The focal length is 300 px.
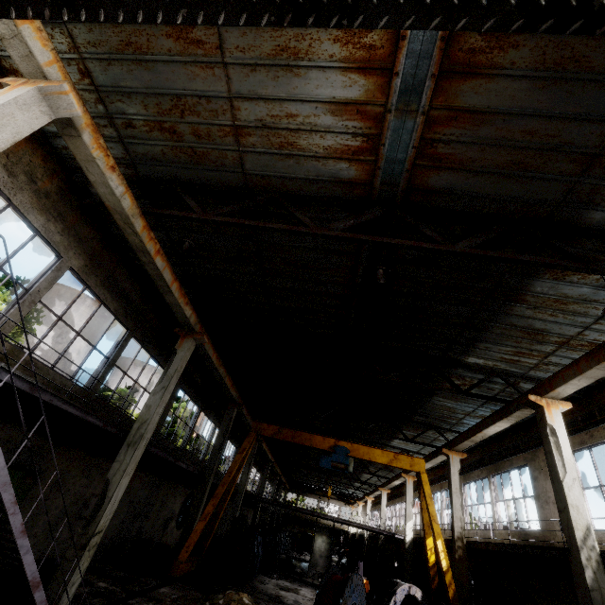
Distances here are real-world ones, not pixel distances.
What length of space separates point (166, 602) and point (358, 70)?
614 inches

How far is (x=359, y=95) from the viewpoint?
19.2 ft

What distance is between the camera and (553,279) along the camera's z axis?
8.14m

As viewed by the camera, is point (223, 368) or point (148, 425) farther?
point (223, 368)

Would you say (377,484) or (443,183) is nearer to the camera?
(443,183)

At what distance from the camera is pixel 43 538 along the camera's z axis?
984 centimetres

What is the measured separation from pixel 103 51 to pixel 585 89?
29.4 feet

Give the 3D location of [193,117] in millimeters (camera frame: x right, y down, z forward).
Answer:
(-2466, -4174, 6832)

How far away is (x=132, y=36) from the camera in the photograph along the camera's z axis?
19.1 feet

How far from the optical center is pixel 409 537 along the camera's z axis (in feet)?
68.8

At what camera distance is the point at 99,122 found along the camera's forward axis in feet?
24.2

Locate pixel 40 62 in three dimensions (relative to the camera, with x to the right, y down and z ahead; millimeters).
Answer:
(-4221, -3856, 4867)

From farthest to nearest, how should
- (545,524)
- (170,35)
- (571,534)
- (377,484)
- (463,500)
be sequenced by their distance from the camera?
(377,484), (463,500), (545,524), (571,534), (170,35)

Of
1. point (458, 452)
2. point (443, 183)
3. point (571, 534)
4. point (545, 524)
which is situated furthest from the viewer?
point (458, 452)

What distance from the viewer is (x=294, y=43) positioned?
5418 mm

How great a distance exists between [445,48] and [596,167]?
3.78 meters

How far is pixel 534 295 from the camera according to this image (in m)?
8.73

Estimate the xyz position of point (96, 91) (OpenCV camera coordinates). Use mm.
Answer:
(-4612, -4739, 6785)

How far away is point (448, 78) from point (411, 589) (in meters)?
15.8

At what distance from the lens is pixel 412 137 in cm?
625

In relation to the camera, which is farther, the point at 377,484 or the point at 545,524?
the point at 377,484

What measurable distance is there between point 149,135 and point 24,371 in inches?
286

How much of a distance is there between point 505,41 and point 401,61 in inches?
62.1
